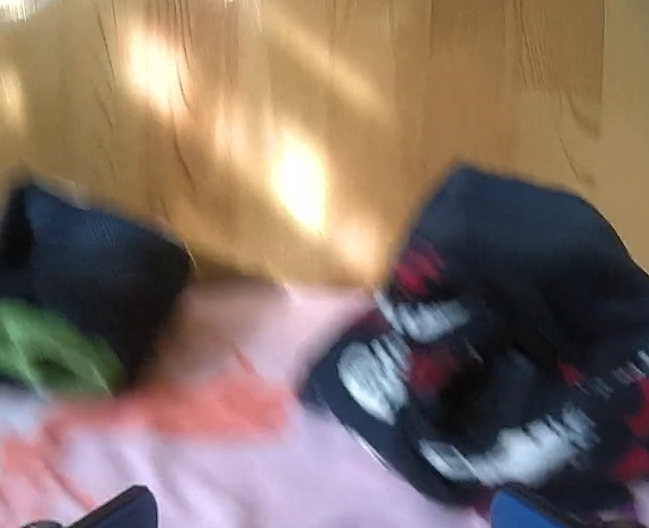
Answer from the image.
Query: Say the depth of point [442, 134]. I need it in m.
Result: 0.486 m
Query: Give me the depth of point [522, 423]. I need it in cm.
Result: 19.9 cm
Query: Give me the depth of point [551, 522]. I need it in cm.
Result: 10.0 cm
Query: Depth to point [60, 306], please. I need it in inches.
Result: 11.4 in
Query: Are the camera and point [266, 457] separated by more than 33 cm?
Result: no
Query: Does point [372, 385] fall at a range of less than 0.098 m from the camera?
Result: no
